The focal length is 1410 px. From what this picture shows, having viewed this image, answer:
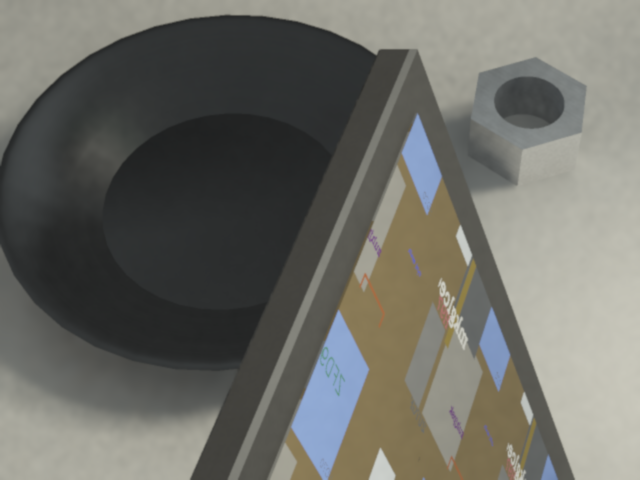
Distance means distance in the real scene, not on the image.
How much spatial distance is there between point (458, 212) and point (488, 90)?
22.1 centimetres

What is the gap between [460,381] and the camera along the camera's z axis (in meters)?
0.293

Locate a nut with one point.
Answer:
(532, 98)

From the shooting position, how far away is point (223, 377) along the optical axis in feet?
1.501

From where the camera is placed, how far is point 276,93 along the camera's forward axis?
0.519 meters

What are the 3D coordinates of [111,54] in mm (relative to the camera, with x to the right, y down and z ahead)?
(-76, -68, 517)

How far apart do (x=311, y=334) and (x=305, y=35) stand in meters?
0.302

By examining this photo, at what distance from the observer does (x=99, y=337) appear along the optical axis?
1.455 ft

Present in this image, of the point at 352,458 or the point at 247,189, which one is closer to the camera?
the point at 352,458

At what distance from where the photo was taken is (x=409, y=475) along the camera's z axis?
0.889 feet

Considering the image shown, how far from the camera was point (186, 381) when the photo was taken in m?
0.457

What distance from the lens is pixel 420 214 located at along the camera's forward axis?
269 mm

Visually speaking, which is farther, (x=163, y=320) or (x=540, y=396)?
(x=163, y=320)

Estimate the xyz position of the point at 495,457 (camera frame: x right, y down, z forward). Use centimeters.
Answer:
(3.9, 4.8, 31.4)

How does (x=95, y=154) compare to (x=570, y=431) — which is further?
(x=95, y=154)

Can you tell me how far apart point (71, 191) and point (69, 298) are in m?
0.051

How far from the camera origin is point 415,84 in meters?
0.265

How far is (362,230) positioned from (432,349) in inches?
1.62
